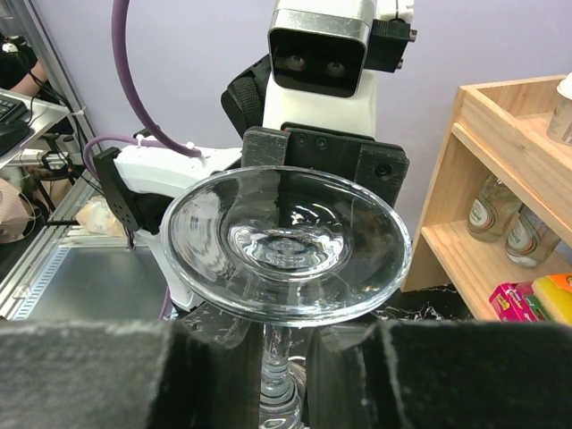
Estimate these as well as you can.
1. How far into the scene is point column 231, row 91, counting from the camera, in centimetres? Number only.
25
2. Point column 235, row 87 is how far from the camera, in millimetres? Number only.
246
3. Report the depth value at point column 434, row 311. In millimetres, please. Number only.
773
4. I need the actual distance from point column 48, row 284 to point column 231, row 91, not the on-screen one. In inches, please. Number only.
34
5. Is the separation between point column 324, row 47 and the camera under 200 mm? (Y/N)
Y
